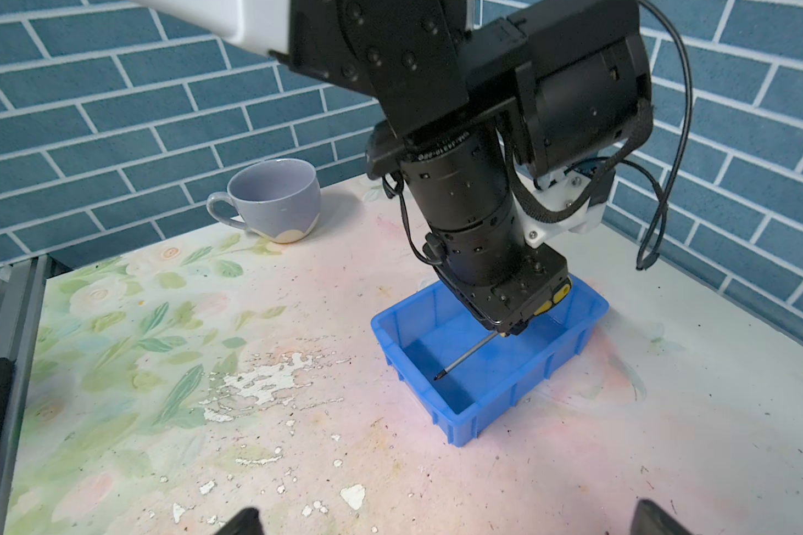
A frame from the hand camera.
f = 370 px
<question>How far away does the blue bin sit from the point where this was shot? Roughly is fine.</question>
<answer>42 centimeters</answer>
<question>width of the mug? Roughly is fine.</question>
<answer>14 centimeters</answer>
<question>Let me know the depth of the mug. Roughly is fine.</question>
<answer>49 centimeters</answer>
